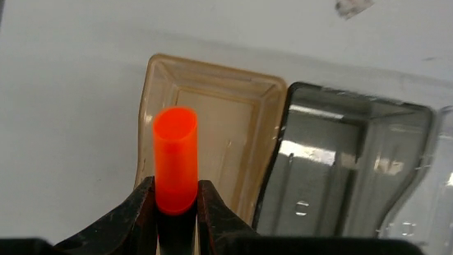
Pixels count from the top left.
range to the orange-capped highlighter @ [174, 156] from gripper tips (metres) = 0.046
